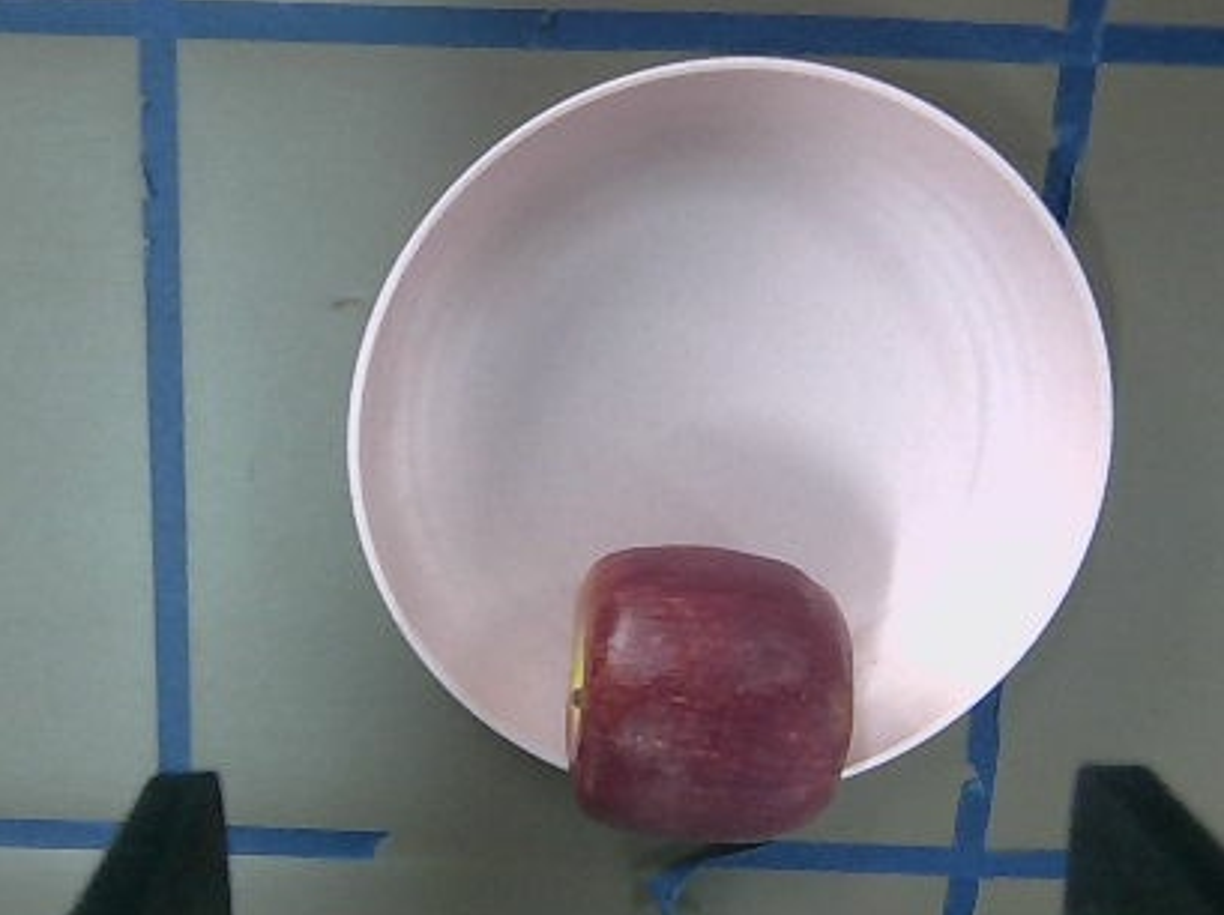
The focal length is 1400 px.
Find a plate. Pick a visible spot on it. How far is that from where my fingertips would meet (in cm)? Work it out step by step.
Where the fingertips would meet: at (643, 803), depth ≈ 15.9 cm
Plate: at (755, 354), depth ≈ 38.1 cm
Forward = object depth − fingertip depth = 38.1 − 15.9 = 22.2 cm
Right of the fingertips ≈ 4.6 cm
Down from the fingertips ≈ -6.8 cm
Total distance = √(forward² + right² + down²) = √(22.2² + 4.6² + (-6.8)²) = 23.7 cm
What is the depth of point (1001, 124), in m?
0.368
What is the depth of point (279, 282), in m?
0.380
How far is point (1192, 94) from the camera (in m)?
0.365
